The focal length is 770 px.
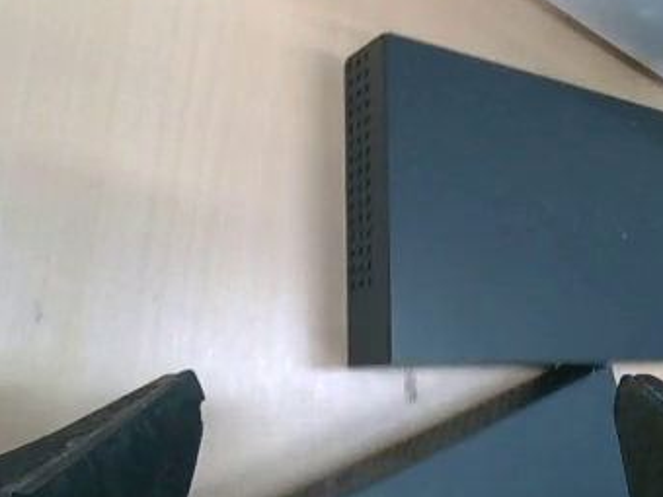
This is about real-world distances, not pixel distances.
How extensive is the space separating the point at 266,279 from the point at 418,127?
6.3cm

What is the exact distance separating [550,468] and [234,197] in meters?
0.128

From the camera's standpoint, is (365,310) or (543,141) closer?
(365,310)

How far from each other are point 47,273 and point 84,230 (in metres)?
0.014

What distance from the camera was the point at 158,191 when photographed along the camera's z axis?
214mm

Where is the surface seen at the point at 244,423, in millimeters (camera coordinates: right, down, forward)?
(-24, 49, 214)

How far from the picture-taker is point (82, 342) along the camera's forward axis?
19.9cm

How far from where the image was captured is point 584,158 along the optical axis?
0.261 meters

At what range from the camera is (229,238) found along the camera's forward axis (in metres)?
0.221

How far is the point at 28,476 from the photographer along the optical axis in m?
0.097

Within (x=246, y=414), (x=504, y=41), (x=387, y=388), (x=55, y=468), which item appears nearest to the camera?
(x=55, y=468)

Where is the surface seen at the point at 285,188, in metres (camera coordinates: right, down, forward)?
(-0.013, -0.018, 0.231)

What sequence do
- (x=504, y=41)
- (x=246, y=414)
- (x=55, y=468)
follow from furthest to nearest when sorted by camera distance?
(x=504, y=41) > (x=246, y=414) > (x=55, y=468)

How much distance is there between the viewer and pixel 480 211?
0.234 meters

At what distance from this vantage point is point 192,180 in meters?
0.219

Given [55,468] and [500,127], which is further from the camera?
[500,127]

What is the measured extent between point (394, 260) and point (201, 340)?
0.057 metres

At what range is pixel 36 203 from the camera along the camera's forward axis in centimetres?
19.9

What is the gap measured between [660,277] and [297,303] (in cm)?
13.8

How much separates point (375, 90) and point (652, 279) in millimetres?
125

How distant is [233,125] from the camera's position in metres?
0.227

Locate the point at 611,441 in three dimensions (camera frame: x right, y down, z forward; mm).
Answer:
(95, 65, 245)

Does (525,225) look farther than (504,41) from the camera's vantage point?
No
